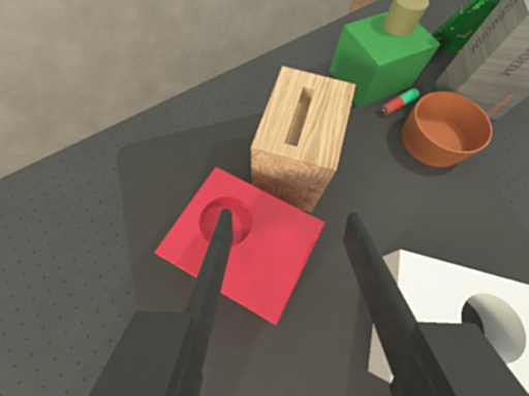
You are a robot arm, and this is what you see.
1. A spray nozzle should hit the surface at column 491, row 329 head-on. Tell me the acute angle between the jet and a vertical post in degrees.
approx. 90°
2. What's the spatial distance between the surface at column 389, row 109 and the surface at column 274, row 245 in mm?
approx. 193 mm
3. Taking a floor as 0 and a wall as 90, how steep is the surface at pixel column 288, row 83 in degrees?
approx. 0°
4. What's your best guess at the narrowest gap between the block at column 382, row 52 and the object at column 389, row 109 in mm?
approx. 7 mm
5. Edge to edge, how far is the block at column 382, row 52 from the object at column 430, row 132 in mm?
approx. 31 mm
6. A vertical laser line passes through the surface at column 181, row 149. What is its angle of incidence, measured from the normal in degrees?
approx. 0°
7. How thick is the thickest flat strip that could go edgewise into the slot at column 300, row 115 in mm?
approx. 8 mm
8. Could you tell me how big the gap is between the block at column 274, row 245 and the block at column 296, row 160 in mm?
approx. 14 mm
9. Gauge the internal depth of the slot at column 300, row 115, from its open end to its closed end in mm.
approx. 10 mm
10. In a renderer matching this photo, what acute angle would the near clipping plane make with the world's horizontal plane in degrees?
approx. 23°
